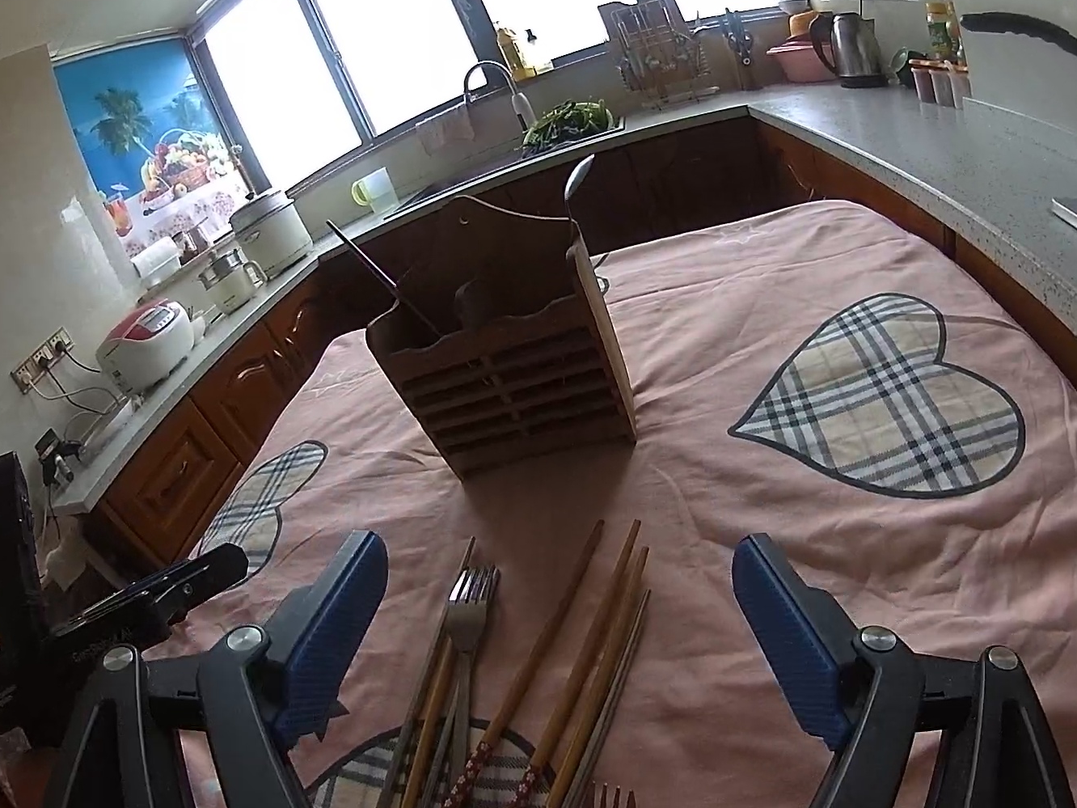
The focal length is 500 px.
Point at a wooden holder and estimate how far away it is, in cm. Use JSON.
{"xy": [525, 373], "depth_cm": 31.7}
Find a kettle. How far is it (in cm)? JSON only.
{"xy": [858, 59], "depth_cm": 91.9}
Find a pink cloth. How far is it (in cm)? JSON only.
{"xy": [920, 581], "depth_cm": 17.8}
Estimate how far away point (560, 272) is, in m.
0.328
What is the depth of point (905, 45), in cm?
81.9
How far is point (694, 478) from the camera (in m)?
0.295
